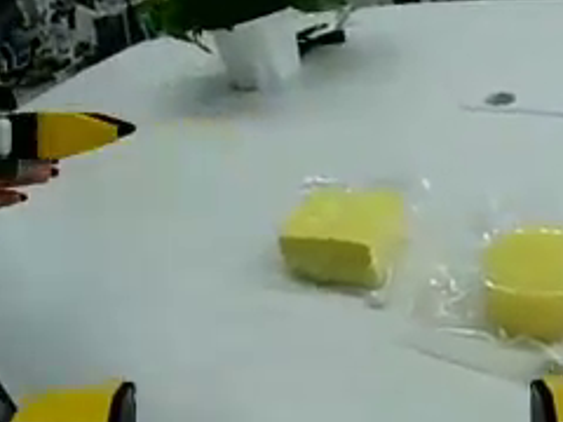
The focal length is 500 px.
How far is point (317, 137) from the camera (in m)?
0.651
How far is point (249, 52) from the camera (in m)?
0.846
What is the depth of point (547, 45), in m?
0.756
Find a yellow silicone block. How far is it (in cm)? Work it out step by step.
Position in the image: (346, 235)
Endpoints: (280, 239), (404, 239)
Apparent span = 404 − 280 = 124 px
Physical span ≈ 10.0 cm
Distance = focal length × physical span / apparent span = 500 × 10.0 / 124 = 40.3 cm
